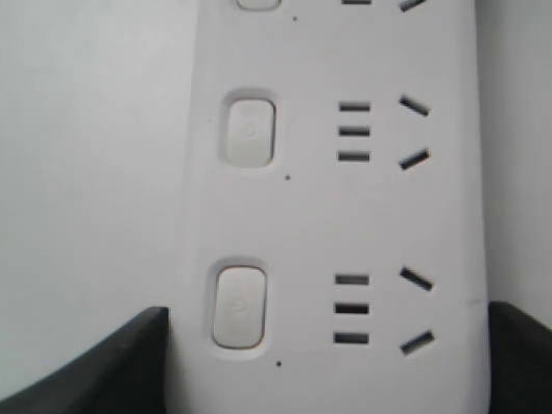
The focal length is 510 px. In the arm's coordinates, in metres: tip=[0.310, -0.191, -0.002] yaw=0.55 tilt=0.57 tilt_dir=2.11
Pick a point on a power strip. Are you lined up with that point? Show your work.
Power strip: at (328, 347)
Going straight down, the gripper lands at: (329, 362)
Error right in the image ≈ 0.000 m
Error up in the image ≈ 0.004 m
Image right, in the arm's axes = (cos(yaw), sin(yaw)) = (cos(0.55), sin(0.55)) = (0.853, 0.523)
Image up, in the arm's axes = (-sin(yaw), cos(yaw)) = (-0.523, 0.853)
Move = error right × image right + error up × image up = 0.000 × (0.853, 0.523) + 0.004 × (-0.523, 0.853) = (-0.002, 0.003) m
Goal = tip + move = (0.310, -0.191) + (-0.002, 0.003) = (0.308, -0.188) m
Length of the move = √((-0.002)² + 0.003²) = 0.004 m
Lined up (within 0.02 m)? 0.004 < 0.02, so yes
